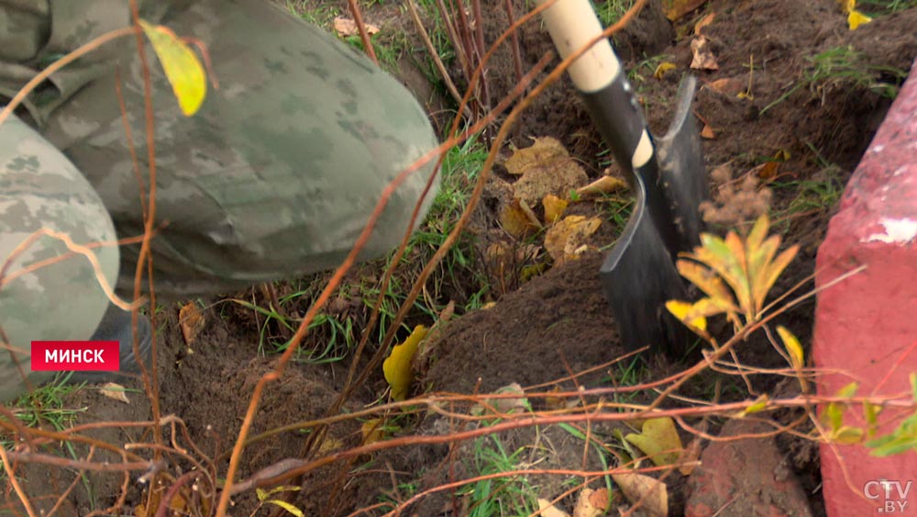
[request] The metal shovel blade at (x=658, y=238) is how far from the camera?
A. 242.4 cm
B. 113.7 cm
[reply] B. 113.7 cm
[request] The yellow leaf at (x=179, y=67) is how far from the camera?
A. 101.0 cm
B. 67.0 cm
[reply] B. 67.0 cm
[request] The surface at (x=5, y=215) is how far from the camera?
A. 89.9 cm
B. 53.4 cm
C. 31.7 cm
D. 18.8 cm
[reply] A. 89.9 cm
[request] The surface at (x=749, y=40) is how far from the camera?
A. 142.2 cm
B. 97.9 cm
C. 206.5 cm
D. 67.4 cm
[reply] A. 142.2 cm
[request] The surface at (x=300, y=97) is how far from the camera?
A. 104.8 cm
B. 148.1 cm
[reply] A. 104.8 cm
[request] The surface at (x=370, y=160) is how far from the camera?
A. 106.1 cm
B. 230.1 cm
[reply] A. 106.1 cm
